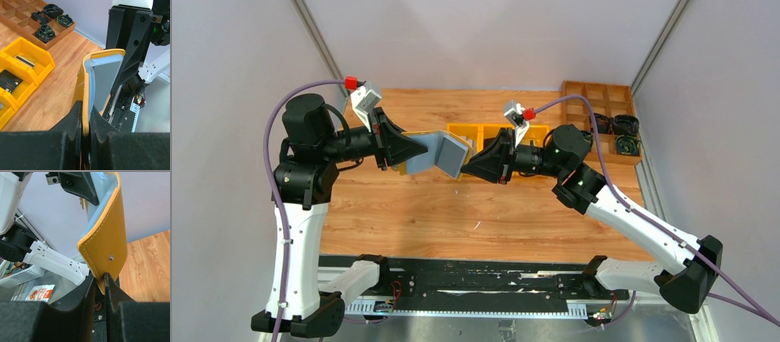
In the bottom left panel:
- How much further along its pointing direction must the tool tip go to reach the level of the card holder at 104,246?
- Looks like 0.011m.
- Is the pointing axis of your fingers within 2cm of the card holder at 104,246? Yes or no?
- no
